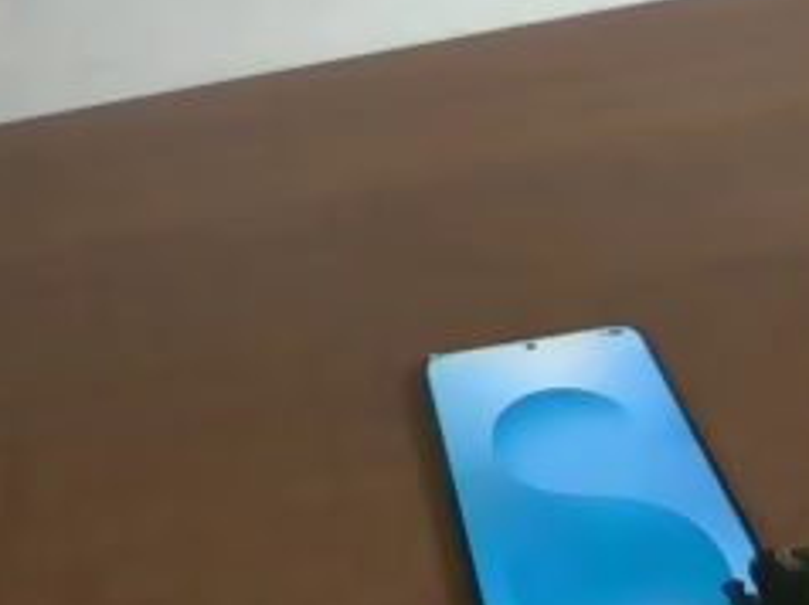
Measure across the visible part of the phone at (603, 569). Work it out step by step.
Physical size ≈ 7.4 cm
Edge pixels: (480, 598), (749, 536)
Size in the image = √((749 − 480)² + (598 − 536)²) = 276 px
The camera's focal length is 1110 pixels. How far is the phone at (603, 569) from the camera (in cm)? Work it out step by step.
Depth = focal length × physical size / size in the image = 1110 × 7.4 / 276 = 29.8 cm
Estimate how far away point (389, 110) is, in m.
0.562
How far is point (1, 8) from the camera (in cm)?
60.0
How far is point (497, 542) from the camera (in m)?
0.308
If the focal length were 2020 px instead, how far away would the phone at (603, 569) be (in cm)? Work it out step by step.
Depth = focal length × physical size / size in the image = 2020 × 7.4 / 276 = 54.2 cm
